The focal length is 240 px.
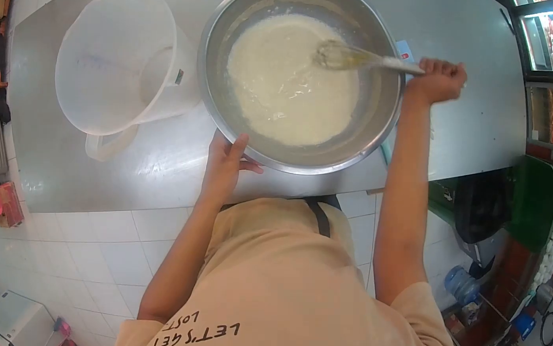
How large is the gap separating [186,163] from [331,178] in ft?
1.29

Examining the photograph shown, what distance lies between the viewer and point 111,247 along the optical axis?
136.7cm

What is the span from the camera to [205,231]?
36.4 centimetres

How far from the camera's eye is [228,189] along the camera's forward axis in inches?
14.56

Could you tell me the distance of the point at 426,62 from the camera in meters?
0.33

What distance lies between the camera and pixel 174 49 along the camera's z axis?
22.6cm

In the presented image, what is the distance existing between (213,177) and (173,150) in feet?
0.70

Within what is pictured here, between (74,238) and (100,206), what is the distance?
135.5 centimetres

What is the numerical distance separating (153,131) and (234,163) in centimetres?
26.5

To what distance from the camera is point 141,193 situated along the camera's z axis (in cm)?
52.8

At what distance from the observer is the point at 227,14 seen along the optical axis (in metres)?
0.35

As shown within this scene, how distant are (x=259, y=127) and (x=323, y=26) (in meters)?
0.28

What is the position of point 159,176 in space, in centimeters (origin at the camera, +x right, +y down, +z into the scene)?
(-27.2, 0.9, 52.3)

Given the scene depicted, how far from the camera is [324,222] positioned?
45.0cm

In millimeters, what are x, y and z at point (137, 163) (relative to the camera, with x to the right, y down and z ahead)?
(-330, -24, 512)

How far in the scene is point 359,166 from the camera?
2.272 feet

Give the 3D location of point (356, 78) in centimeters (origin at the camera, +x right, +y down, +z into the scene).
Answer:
(18.7, -21.2, 50.1)
